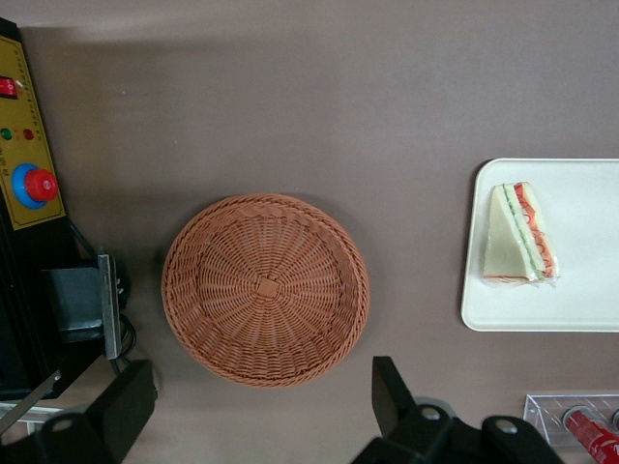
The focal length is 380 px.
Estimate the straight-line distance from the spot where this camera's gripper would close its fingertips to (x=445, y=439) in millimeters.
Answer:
82

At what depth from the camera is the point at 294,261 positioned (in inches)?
21.94

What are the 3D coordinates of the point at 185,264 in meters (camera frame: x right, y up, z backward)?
(-0.182, -0.039, -0.539)

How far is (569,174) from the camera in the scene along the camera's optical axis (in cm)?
53.3

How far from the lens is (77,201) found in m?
0.556

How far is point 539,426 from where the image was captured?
2.097 feet

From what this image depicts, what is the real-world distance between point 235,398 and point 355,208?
0.382 meters

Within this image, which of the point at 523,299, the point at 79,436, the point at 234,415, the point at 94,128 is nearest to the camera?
the point at 79,436

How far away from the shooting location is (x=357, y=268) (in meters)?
0.514

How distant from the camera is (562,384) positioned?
2.033 ft

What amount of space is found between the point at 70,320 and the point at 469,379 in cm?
62.5

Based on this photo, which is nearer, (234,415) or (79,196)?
(79,196)

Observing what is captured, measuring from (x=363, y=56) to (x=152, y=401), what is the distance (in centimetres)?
48.7

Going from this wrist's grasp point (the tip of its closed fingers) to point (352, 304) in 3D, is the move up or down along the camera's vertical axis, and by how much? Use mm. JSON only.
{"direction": "down", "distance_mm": 44}

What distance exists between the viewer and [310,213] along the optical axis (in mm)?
497

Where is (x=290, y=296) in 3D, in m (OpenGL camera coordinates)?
(-0.033, -0.090, -0.574)

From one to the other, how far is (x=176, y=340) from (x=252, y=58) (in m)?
0.447

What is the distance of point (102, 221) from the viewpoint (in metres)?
0.563

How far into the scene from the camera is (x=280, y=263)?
1.835 feet

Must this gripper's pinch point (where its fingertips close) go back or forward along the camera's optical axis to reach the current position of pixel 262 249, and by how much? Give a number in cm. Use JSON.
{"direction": "forward", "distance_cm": 39.2}

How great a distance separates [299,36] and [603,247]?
53.8cm

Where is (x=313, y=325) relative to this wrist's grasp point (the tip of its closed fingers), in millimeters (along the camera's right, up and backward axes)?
(15, -85, -422)

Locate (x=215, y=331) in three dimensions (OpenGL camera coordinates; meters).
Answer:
(-0.151, -0.147, -0.585)

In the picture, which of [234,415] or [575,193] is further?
[234,415]

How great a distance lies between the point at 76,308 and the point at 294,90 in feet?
1.419

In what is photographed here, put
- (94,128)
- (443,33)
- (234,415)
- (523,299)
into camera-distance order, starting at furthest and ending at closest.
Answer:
(234,415) > (523,299) > (94,128) > (443,33)
